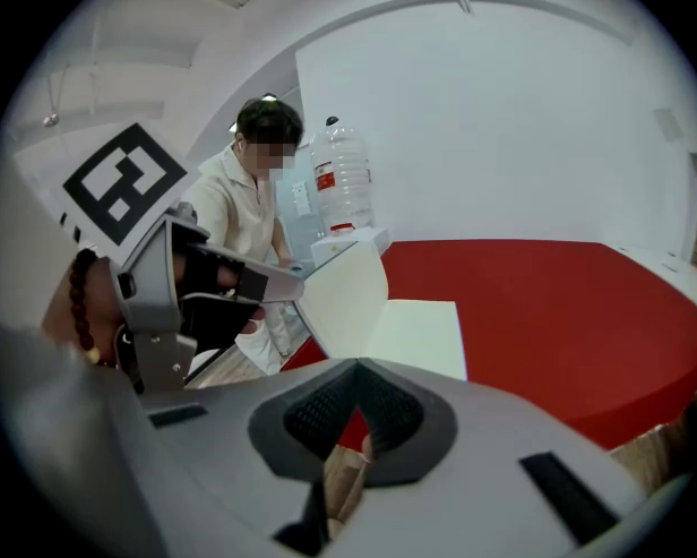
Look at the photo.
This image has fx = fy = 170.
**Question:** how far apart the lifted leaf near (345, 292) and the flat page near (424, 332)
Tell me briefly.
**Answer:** approx 6.0 in

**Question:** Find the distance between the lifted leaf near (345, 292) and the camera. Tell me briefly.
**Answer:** It's 9.6 in away.

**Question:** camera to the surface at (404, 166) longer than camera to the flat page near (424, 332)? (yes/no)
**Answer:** Yes.

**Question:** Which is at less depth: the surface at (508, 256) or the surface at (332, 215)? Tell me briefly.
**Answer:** That's the surface at (508, 256).

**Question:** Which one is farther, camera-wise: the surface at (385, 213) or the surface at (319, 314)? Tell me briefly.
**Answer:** That's the surface at (385, 213).

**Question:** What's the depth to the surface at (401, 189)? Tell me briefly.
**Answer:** 29.6 in or so.

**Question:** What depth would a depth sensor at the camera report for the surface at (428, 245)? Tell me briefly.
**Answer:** 29.0 in from the camera.

